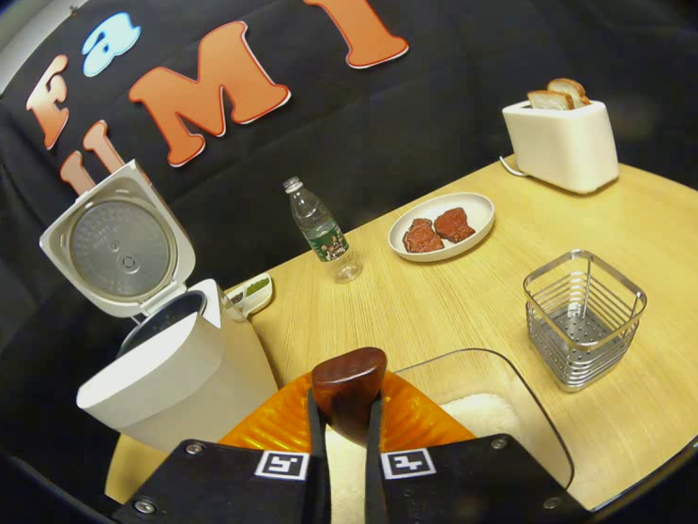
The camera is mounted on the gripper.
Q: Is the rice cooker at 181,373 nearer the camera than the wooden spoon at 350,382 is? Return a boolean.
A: False
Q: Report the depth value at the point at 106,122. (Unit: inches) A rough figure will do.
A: Roughly 21 in from the viewpoint.
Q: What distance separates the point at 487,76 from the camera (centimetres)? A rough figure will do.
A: 54 cm or so.
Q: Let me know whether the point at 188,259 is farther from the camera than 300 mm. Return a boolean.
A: True
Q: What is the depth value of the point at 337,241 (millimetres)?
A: The camera is 526 mm from the point at 337,241.
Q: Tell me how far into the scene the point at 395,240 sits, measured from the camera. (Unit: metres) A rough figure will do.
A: That's 0.58 m.
